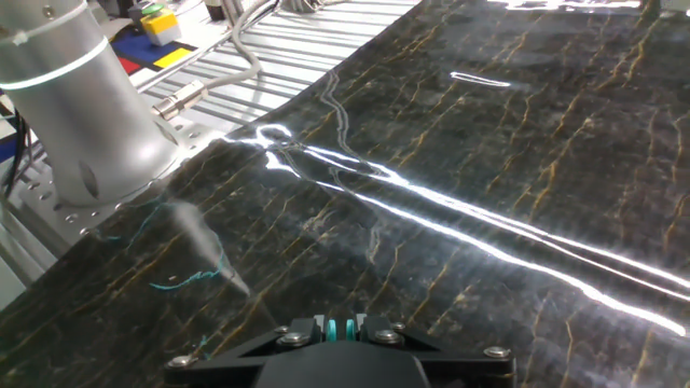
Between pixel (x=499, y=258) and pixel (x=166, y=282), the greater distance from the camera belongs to pixel (x=166, y=282).
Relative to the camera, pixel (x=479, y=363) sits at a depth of 0.12 metres.
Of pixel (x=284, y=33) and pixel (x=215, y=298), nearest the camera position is pixel (x=215, y=298).
